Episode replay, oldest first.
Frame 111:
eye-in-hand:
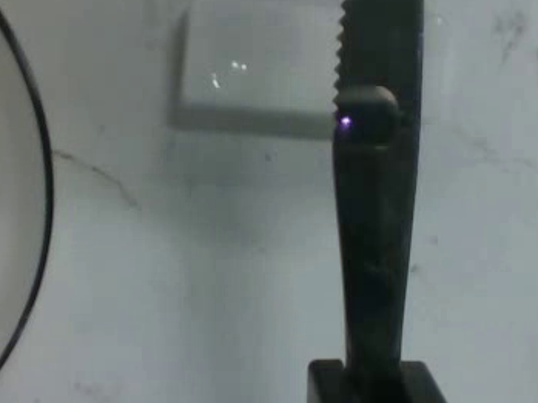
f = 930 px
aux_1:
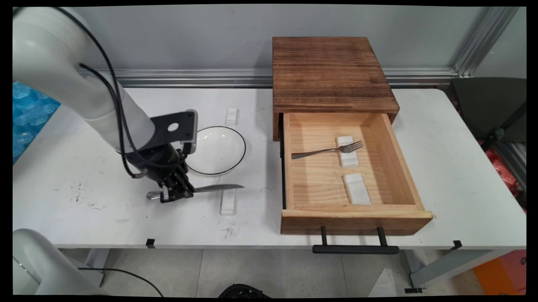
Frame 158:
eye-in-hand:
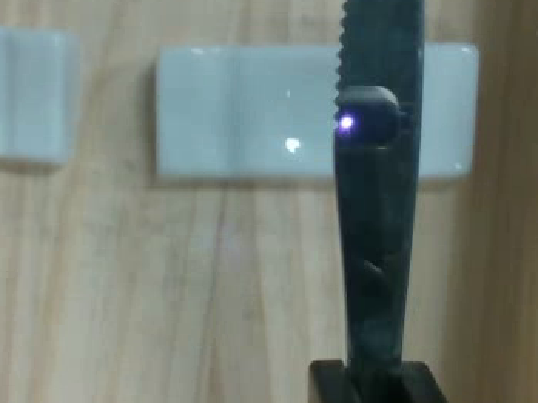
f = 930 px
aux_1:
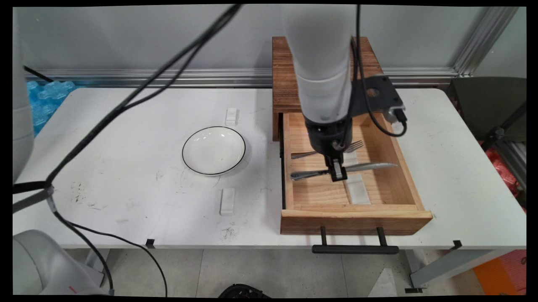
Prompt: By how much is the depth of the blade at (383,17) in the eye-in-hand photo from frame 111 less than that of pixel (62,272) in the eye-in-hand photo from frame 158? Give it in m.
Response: 0.171 m

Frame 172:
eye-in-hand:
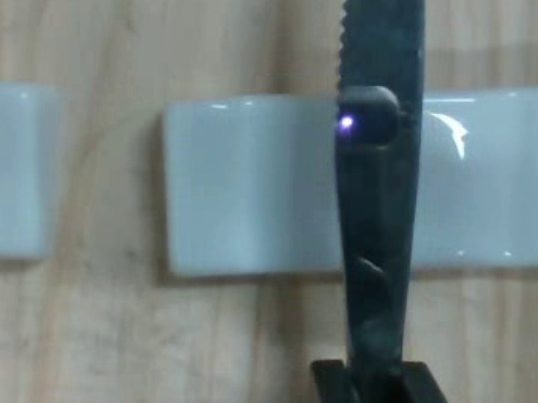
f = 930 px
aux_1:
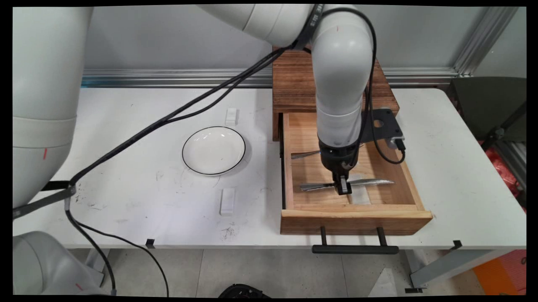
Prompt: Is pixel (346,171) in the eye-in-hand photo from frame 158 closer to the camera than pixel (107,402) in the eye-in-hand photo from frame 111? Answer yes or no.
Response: Yes

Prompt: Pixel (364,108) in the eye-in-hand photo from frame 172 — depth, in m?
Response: Around 0.169 m

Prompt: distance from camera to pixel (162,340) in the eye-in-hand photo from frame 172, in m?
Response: Around 0.246 m

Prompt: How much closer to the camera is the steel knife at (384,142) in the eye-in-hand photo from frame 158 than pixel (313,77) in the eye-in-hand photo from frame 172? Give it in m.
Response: 0.084 m

